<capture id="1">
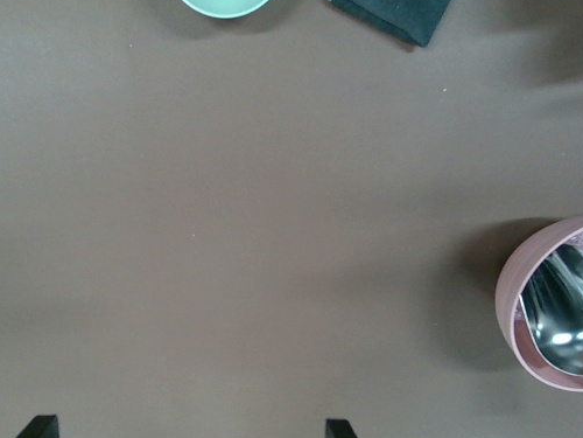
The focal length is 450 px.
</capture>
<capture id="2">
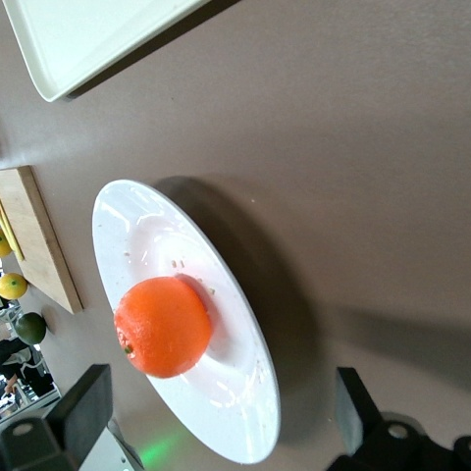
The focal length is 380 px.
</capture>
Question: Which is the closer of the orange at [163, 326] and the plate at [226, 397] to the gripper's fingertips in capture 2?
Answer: The orange.

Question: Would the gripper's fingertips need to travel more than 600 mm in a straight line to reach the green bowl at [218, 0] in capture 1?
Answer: No.

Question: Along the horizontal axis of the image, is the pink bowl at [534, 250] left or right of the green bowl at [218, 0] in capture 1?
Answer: Right.

